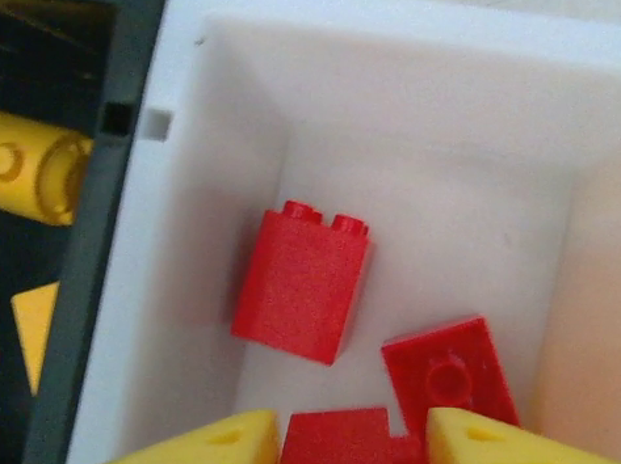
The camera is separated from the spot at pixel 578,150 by 139 mm.
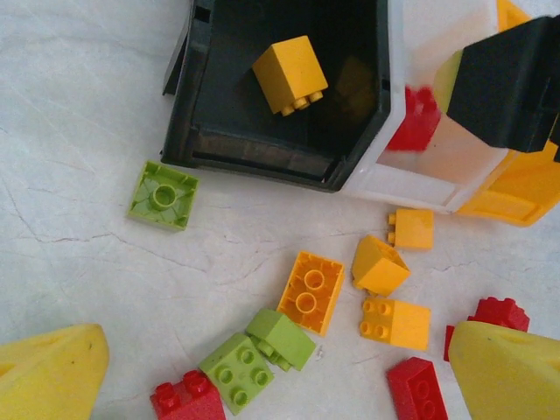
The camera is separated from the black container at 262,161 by 208 mm.
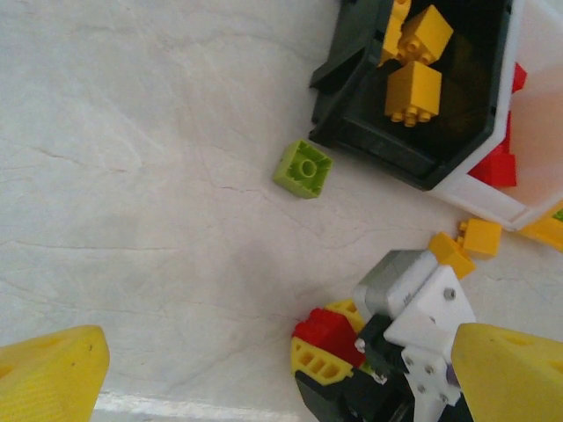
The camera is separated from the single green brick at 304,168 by 257 mm.
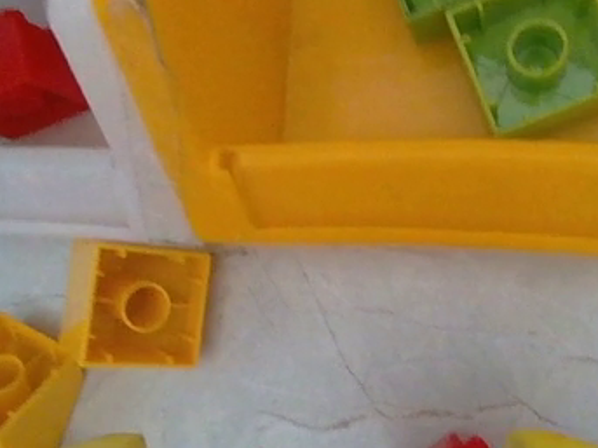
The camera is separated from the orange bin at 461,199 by 138 mm.
